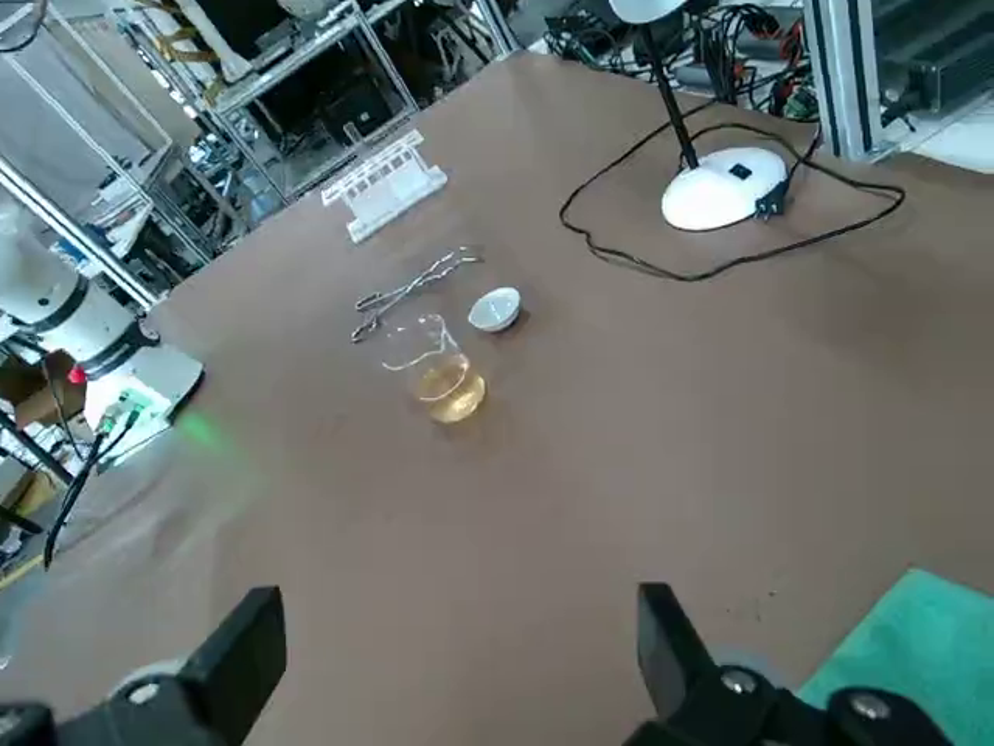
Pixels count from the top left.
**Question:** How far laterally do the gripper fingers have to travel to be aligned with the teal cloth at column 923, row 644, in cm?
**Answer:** 23.2 centimetres to the right.

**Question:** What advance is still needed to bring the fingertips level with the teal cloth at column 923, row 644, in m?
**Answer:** 0.150 metres.

